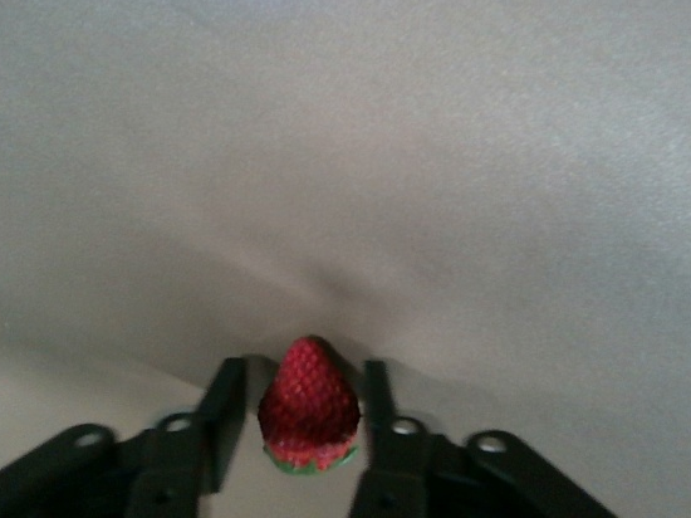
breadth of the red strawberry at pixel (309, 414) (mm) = 28
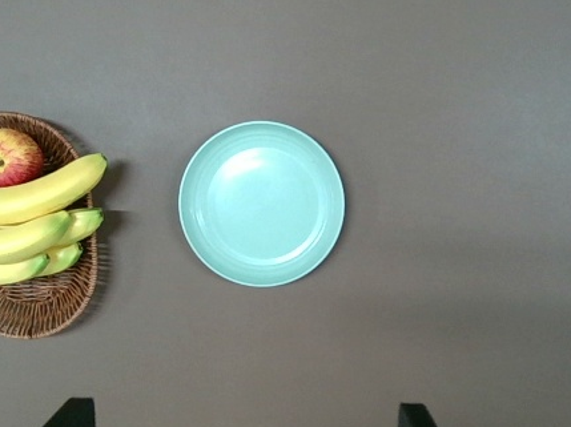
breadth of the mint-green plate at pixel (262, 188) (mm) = 198
